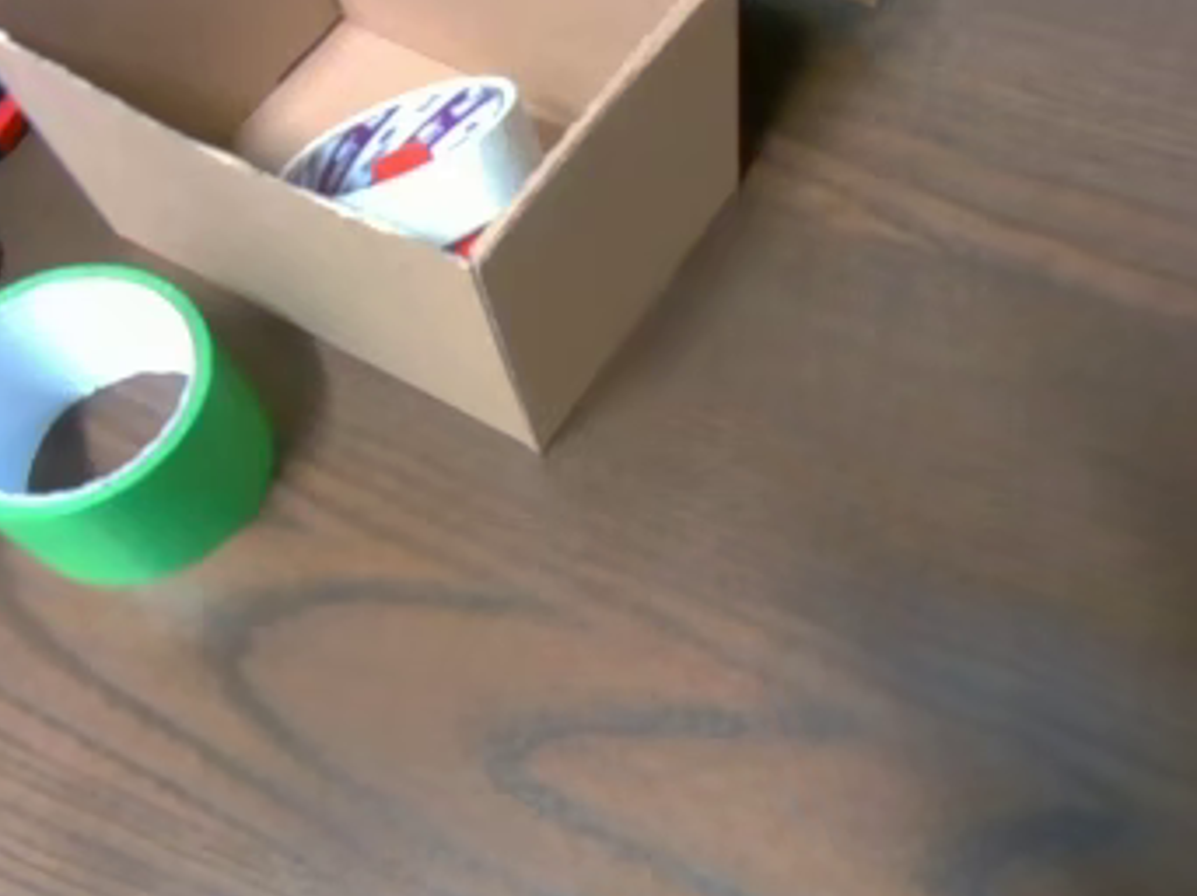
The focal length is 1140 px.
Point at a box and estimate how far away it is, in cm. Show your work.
Pixel: (183, 61)
Edges: (92, 201), (726, 201)
Span in pixels = 726 - 92 = 634 px
Actual span ≈ 22.1 cm
Distance = focal length · actual span / span in pixels = 1140 · 22.1 / 634 = 39.7 cm
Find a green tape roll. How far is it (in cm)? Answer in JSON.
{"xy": [82, 327], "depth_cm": 36.6}
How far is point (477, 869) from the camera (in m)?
0.33
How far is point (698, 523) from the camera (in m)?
0.37
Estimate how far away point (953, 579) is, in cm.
36.2
